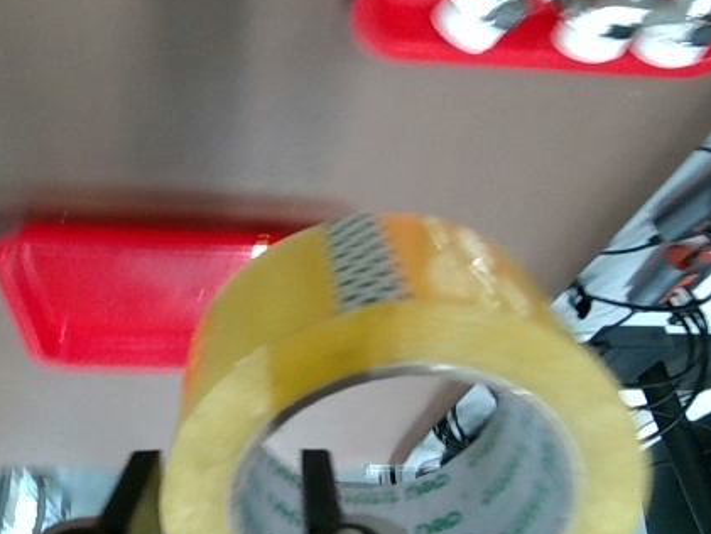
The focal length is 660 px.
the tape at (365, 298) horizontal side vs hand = Right
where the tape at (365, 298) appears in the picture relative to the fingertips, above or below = Above
